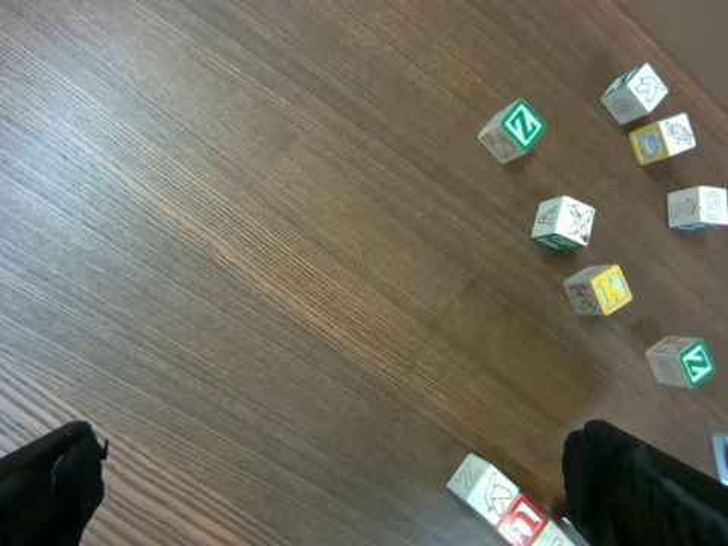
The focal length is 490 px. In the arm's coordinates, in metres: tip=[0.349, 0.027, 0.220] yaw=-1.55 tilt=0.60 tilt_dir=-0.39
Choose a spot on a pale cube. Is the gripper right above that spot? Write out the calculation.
Pale cube: pixel (563, 217)
Spot straight below the gripper: (243, 357)
Error right in the picture ≈ 0.224 m
Error up in the picture ≈ 0.100 m
Picture right, in the arm's axes = (cos(yaw), sin(yaw)) = (cos(-1.55), sin(-1.55)) = (0.021, -1.000)
Picture up, in the arm's axes = (-sin(yaw), cos(yaw)) = (1.000, 0.021)
Move = error right × picture right + error up × picture up = 0.224 × (0.021, -1.000) + 0.100 × (1.000, 0.021) = (0.105, -0.222) m
Target = tip + move = (0.349, 0.027) + (0.105, -0.222) = (0.454, -0.195) m
Distance to move = √(0.105² + (-0.222)²) = 0.246 m
Lined up (within 0.02 m)? 0.246 ≥ 0.02, so no
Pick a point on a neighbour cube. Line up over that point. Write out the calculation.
Neighbour cube: pixel (637, 90)
Spot straight below the gripper: (243, 357)
Error right in the picture ≈ 0.298 m
Error up in the picture ≈ 0.207 m
Picture right, in the arm's axes = (cos(yaw), sin(yaw)) = (cos(-1.55), sin(-1.55)) = (0.021, -1.000)
Picture up, in the arm's axes = (-sin(yaw), cos(yaw)) = (1.000, 0.021)
Move = error right × picture right + error up × picture up = 0.298 × (0.021, -1.000) + 0.207 × (1.000, 0.021) = (0.213, -0.294) m
Target = tip + move = (0.349, 0.027) + (0.213, -0.294) = (0.562, -0.267) m
Distance to move = √(0.213² + (-0.294)²) = 0.363 m
Lined up before the move (within 0.02 m)? 0.363 ≥ 0.02, so no
